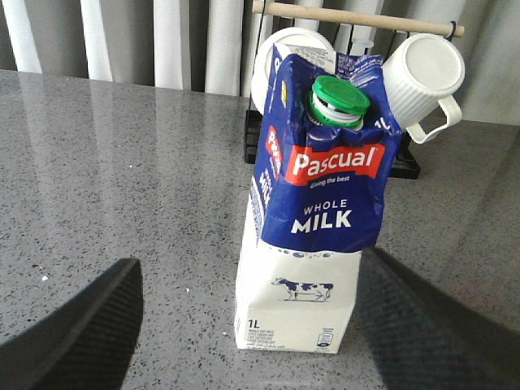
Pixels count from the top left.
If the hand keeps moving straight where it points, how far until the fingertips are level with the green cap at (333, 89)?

10.3 centimeters

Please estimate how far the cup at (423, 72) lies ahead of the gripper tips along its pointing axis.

32.9 centimeters

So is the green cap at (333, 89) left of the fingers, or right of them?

right

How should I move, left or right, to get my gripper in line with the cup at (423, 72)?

right

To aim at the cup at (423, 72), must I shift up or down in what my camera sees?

up

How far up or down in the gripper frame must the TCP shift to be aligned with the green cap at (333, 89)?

4.3 centimeters up

